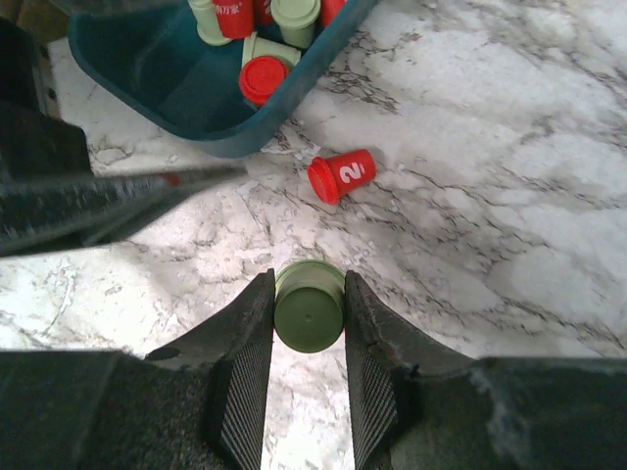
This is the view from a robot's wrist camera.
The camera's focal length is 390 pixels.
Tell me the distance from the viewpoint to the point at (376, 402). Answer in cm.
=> Roughly 6.7 cm
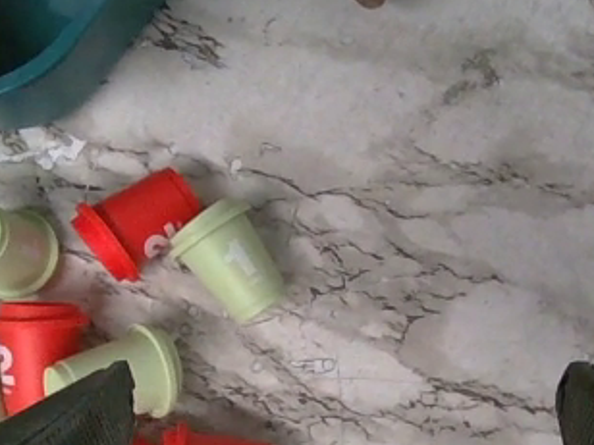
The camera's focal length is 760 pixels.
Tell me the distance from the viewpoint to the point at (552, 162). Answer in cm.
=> Roughly 32.5 cm
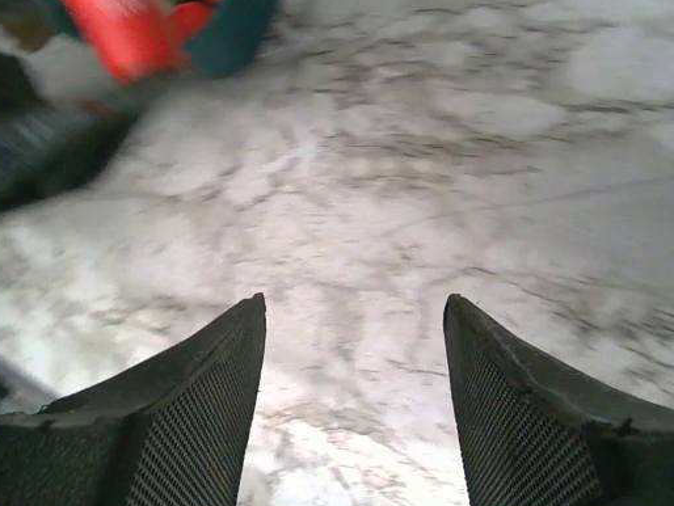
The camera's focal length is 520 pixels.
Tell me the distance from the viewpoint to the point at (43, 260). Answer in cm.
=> Roughly 43.0 cm
